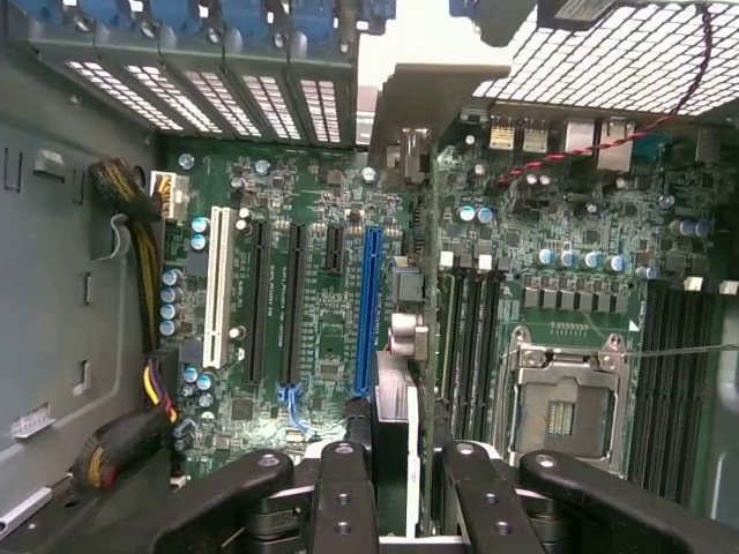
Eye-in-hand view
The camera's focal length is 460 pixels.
- So how far away from us is the empty CPU socket located at column 566, row 398 in this picture?
- 258 mm
- What's the z-distance of the green motherboard located at column 313, row 313 from the camera?
- 255 mm
- What's the depth to the gpu located at column 393, row 433?
- 119 mm
